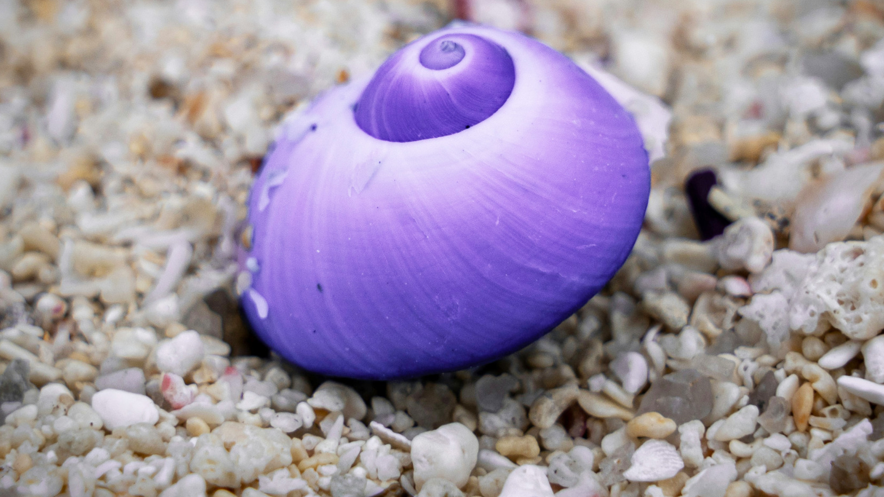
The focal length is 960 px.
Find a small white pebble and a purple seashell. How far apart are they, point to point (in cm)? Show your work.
Small white pebble: at (880, 393), depth ≈ 5.3 cm
Purple seashell: at (441, 209), depth ≈ 5.4 cm
Gap in the image plane ≈ 2.6 cm
Depth gap = 5.4 - 5.3 = 0.1 cm
Total distance = √(gap in the image plane² + depth gap²) = √(2.6² + 0.1²) = 2.6 cm
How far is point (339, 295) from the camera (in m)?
0.06
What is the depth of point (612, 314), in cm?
6.5
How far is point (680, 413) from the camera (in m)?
0.06
